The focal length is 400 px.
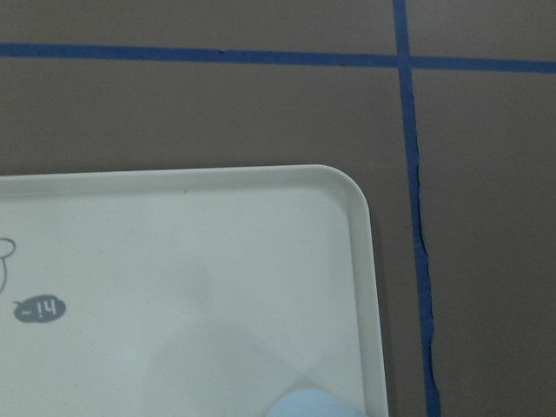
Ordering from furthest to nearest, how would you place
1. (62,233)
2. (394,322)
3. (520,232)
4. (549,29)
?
(549,29) > (520,232) > (394,322) > (62,233)

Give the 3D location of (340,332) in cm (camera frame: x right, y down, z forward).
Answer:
(4.0, 7.9, 26.4)

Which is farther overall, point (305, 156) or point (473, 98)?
point (473, 98)

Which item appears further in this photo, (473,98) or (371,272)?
(473,98)

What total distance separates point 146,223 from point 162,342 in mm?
74

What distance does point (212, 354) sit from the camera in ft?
0.82

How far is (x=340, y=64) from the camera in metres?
0.29

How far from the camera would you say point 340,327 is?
0.868 ft

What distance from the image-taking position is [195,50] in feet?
0.91

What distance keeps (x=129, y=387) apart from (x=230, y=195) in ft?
0.43

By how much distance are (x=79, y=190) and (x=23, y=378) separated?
11.5 centimetres

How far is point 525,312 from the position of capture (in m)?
0.28

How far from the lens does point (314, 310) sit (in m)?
0.26

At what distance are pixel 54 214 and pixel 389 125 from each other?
0.23 m

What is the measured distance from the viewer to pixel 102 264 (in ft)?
0.82

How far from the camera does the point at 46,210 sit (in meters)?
0.25

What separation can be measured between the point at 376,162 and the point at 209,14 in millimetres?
156

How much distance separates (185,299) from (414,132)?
0.645ft

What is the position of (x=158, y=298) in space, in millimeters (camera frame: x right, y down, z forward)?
(-75, 55, 252)

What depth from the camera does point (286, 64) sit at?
0.935ft

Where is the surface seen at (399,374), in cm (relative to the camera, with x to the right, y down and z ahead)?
(8.0, 10.8, 26.6)

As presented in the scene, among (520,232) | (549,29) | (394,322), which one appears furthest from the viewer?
(549,29)

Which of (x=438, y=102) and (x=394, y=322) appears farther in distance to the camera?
(x=438, y=102)
